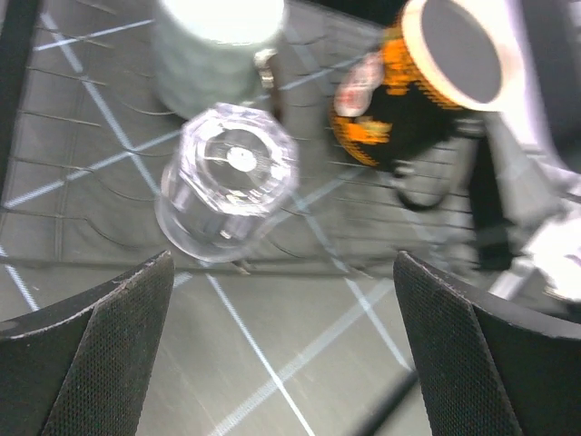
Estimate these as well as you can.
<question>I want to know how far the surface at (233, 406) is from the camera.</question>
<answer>0.261 metres</answer>
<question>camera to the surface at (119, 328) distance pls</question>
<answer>0.101 metres</answer>
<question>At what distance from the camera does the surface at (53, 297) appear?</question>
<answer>0.239 metres</answer>
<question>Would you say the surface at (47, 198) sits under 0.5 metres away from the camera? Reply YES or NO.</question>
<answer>YES</answer>
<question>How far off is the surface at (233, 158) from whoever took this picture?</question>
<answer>0.196 metres</answer>
